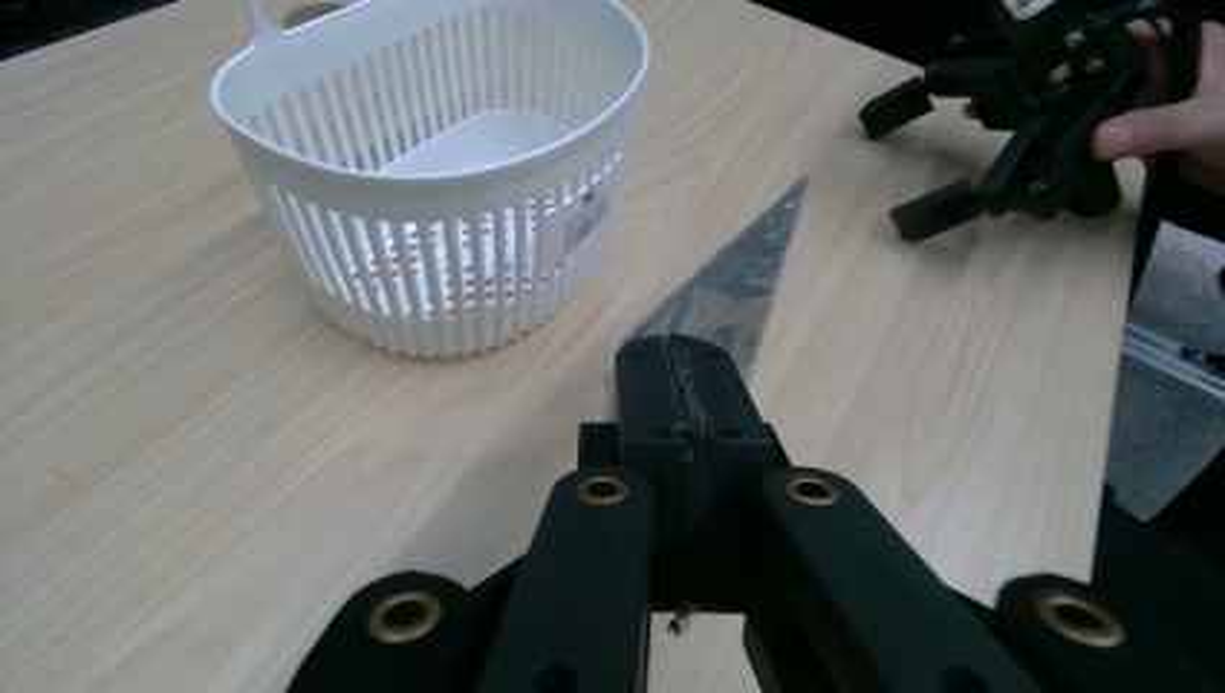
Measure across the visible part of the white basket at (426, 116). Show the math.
True size ≈ 12.9 cm
Edges: (249, 177), (622, 177)
Size in pixels = 622 - 249 = 373 px
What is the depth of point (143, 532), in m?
0.211
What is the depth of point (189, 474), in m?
0.225
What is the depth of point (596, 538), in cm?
6.6
